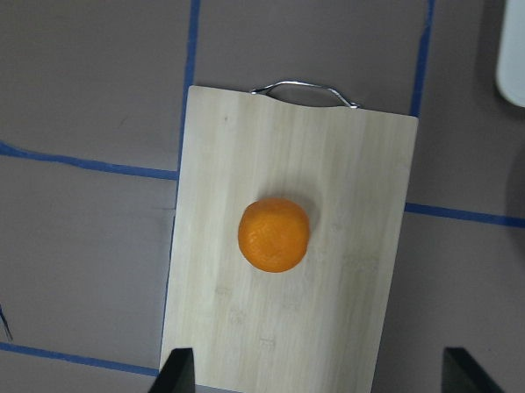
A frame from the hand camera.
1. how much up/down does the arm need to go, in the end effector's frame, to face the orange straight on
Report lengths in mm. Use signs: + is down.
-17
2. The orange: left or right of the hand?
left
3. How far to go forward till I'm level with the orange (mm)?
214
